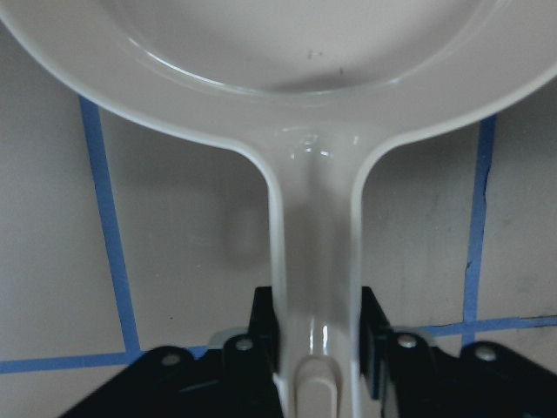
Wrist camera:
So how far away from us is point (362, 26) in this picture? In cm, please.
The depth is 18.6 centimetres.
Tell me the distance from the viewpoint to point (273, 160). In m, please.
0.146 metres from the camera.
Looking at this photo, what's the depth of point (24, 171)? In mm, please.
It's 242 millimetres away.
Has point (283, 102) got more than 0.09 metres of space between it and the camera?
yes
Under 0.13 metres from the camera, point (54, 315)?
no
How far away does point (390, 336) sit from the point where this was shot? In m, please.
Depth: 0.115 metres.
